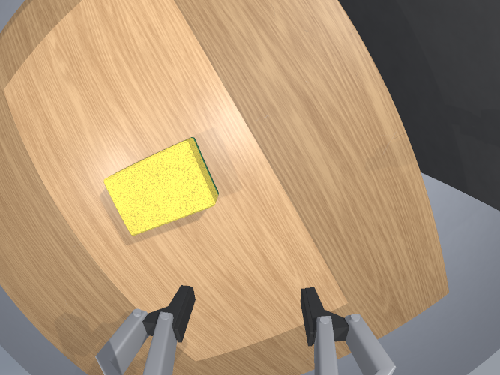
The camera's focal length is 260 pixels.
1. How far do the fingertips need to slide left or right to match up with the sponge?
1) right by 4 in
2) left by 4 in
2) left by 4 in
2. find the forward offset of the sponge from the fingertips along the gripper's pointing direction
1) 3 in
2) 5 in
2) 5 in
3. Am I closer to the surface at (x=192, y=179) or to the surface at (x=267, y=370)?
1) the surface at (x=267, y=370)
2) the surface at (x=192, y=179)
2) the surface at (x=192, y=179)
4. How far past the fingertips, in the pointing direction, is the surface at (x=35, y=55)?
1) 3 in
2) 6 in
2) 6 in
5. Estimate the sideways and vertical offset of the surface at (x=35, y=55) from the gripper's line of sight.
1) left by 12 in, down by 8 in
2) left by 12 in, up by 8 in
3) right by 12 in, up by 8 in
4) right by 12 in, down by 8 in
2) left by 12 in, up by 8 in
